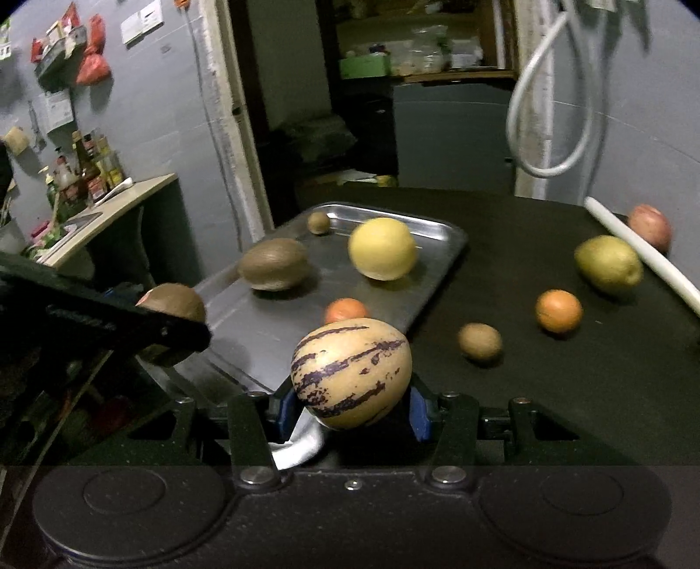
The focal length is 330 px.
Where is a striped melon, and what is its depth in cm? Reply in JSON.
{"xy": [351, 368], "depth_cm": 11.5}
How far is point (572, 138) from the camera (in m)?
0.51
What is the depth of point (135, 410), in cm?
94.4
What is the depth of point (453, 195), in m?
0.43
